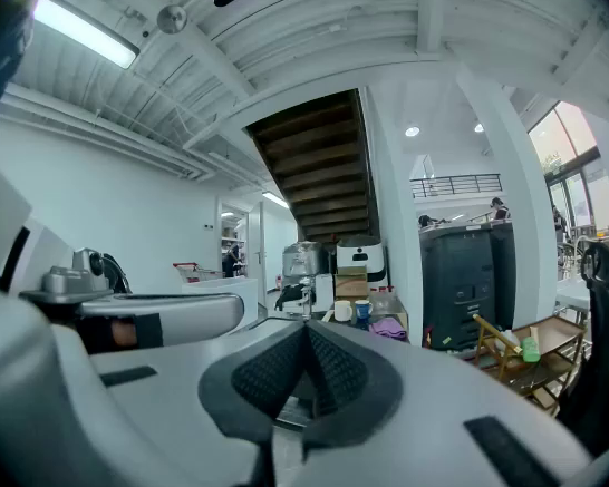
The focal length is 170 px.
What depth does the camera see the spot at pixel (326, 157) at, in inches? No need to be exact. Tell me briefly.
From the viewpoint of this photo, the spot at pixel (326, 157) is 76 inches away.
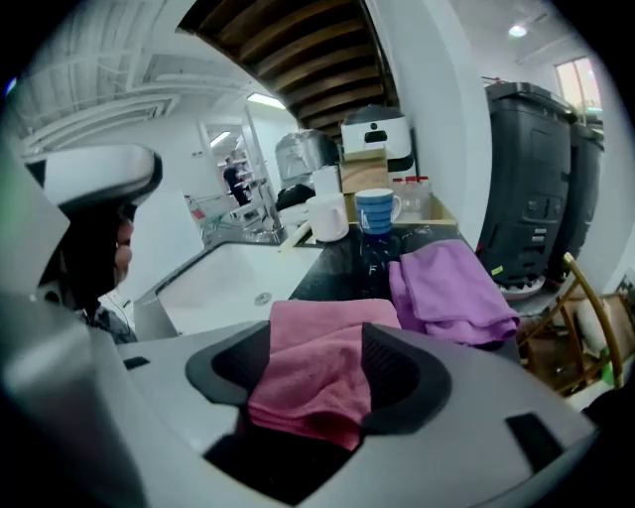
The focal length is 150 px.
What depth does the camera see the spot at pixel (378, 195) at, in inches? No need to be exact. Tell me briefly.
From the viewpoint of this photo, the spot at pixel (378, 195) is 10 inches away.
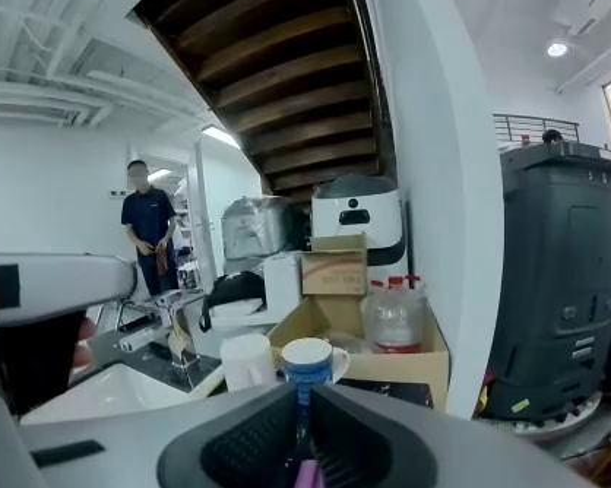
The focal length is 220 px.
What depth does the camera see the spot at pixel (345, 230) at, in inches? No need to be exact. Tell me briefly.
From the viewpoint of this photo, the spot at pixel (345, 230) is 47 inches away.
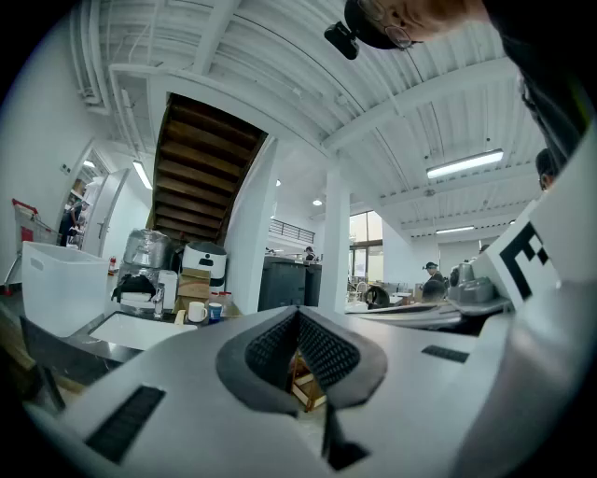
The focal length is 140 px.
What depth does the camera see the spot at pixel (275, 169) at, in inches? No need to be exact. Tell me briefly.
From the viewpoint of this photo, the spot at pixel (275, 169) is 55 inches away.
